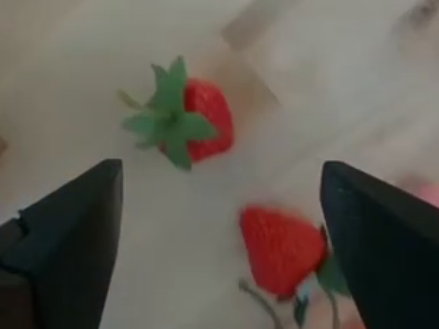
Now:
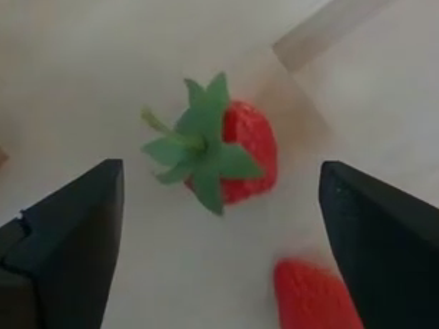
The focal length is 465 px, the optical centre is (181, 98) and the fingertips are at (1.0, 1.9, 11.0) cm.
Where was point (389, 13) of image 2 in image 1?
out of view
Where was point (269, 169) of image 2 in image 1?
[227, 132]
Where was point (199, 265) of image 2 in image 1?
[176, 216]
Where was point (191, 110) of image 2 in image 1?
[158, 90]
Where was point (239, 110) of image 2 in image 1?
[196, 86]
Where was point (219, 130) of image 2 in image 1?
[182, 103]
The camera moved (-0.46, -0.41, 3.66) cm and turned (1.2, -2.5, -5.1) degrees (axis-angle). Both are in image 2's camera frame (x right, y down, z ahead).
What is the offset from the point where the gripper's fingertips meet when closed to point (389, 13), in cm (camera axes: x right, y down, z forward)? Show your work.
Match in image 1: out of view, so can't triangulate
Depth: about 17.0 cm
Right of the camera = (x - centre x) * depth / focal length = (389 - 181) * 17.0 / 465 = 7.6 cm
Down from the camera = (y - centre y) * depth / focal length = (13 - 98) * 17.0 / 465 = -3.1 cm
From the fingertips = (right, down, depth) - fingertips = (7.6, -3.1, 17.0) - (1.0, 1.9, 11.0) = (6.6, -5.0, 6.0) cm
Is that point where the fingertips would close? no
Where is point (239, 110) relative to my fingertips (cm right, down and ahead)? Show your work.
Match in image 1: (196, 86)
Lens distortion: small
Without the rotation = (196, 86) rotated by (-1.2, 2.5, 5.1) degrees = (217, 98)
Parallax in x = 217 - 239 = -22 px
Pixels from centre = 217 - 181 = 36 px
Depth = (focal length * move right - pixels from centre * move ahead) / parallax = (465 * (-0.46) - 36 * 3.66) / (-22) = (-213.9 - 131.76) / (-22) = -345.66 / (-22) = 15.7 cm
Right of the camera = (x - centre x) * depth / focal length = (239 - 181) * 15.7 / 465 = 2.0 cm
Down from the camera = (y - centre y) * depth / focal length = (110 - 98) * 15.7 / 465 = 0.4 cm
From the fingertips = (right, down, depth) - fingertips = (2.0, 0.4, 15.7) - (1.0, 1.9, 11.0) = (1.0, -1.5, 4.7) cm
Is that point where the fingertips would close? no
